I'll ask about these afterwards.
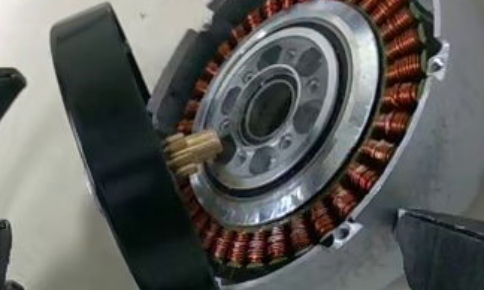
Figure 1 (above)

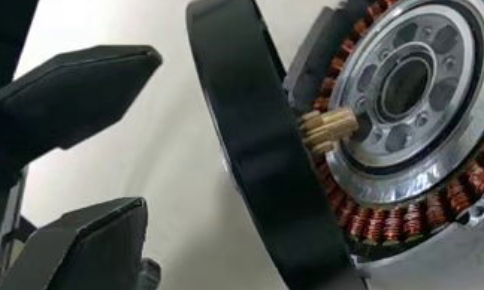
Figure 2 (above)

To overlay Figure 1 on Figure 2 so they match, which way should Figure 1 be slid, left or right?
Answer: right
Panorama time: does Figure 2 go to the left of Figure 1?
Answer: yes
